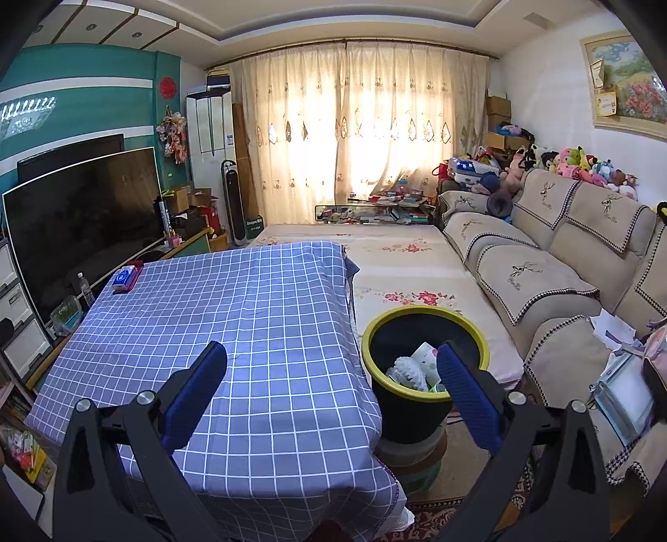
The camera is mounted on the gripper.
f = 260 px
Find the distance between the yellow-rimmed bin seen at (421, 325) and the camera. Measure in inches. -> Roughly 20.2 inches.
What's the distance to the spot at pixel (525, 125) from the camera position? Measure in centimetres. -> 170.3 centimetres or so.
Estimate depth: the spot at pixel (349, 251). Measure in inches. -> 79.1 inches, roughly.
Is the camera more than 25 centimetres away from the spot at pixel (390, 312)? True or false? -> True.
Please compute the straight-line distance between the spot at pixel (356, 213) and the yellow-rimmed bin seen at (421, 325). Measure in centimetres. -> Straight line: 230.6 centimetres.
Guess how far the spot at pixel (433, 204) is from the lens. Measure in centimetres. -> About 255.8 centimetres.
